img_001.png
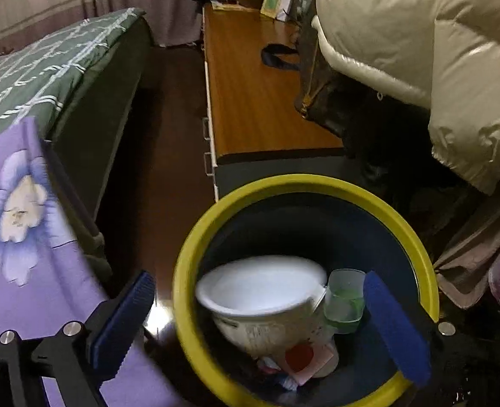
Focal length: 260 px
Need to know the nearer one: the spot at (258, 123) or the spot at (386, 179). The spot at (386, 179)
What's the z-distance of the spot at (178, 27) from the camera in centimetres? Approximately 209.4 cm
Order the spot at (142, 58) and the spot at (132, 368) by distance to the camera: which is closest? The spot at (132, 368)
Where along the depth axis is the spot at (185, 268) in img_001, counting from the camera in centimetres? Approximately 20.0 cm
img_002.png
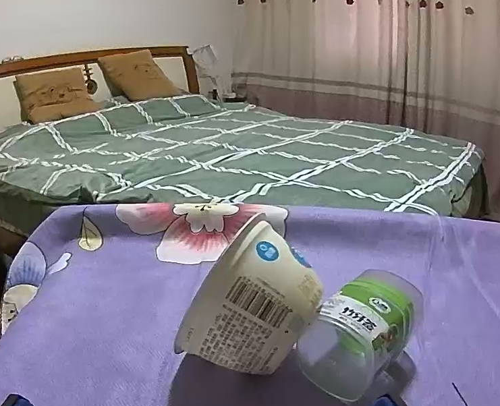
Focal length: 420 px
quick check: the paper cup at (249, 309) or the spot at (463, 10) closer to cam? The paper cup at (249, 309)
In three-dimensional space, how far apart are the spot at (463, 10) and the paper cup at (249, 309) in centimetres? Approximately 308.6 cm
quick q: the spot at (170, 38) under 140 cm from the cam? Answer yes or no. No
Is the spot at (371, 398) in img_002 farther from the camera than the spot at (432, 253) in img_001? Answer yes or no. No
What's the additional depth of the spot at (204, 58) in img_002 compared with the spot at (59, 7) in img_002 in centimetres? Approximately 95.8 cm
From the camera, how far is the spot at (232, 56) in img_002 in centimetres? Approximately 351.0 cm
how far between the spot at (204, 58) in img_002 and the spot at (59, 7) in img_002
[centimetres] Approximately 123.5 cm
